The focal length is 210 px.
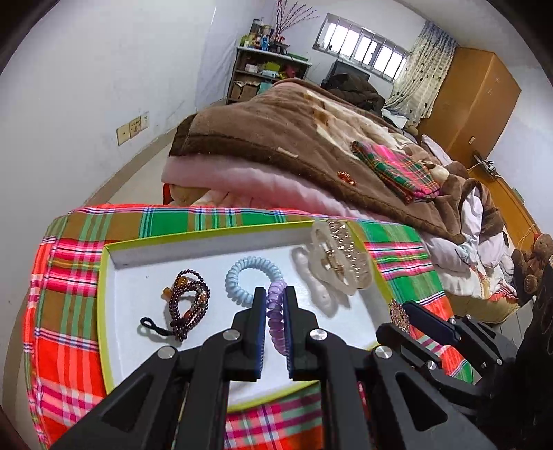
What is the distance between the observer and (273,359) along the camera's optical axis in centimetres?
16.4

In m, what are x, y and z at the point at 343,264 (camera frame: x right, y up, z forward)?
(0.069, -0.025, 0.197)

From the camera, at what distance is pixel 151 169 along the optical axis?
100.9cm

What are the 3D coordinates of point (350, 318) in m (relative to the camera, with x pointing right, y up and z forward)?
(0.084, -0.088, 0.209)

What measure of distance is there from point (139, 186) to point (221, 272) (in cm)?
98.9

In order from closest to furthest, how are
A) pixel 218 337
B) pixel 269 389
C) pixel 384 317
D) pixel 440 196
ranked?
pixel 218 337, pixel 269 389, pixel 384 317, pixel 440 196

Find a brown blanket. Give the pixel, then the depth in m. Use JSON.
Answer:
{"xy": [277, 145], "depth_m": 0.369}

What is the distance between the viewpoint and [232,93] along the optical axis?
178.2 centimetres

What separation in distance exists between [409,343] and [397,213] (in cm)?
40.5

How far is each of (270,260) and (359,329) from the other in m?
0.125

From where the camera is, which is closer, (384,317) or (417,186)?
(384,317)

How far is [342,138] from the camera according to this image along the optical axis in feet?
2.192

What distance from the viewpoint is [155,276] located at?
0.595 feet

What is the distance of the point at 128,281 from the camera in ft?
0.553

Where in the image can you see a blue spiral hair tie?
(254,277)

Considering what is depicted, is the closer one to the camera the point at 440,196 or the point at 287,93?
the point at 440,196

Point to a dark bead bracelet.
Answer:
(188, 301)

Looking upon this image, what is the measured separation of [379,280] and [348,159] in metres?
0.426

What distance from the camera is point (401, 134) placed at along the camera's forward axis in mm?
1308

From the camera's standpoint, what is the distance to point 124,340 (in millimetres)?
135

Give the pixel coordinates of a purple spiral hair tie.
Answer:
[275, 312]

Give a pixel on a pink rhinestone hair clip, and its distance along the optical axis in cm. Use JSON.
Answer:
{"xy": [399, 313], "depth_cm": 13.6}
